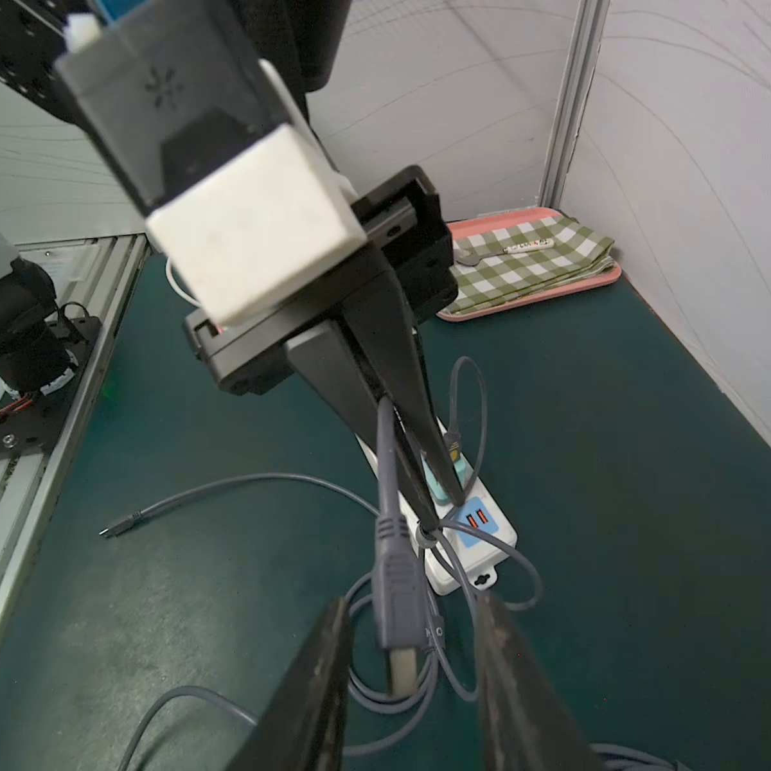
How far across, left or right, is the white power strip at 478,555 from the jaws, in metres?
Right 0.058 metres.

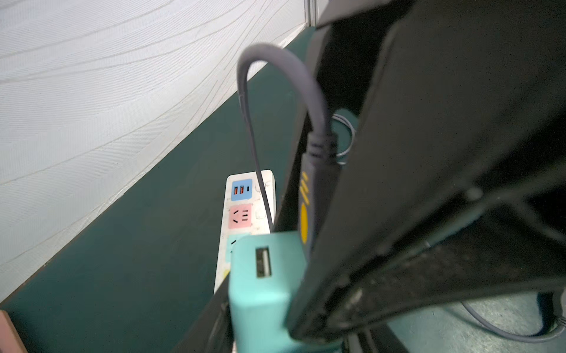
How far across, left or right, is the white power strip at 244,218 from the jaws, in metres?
Left 0.051 metres.

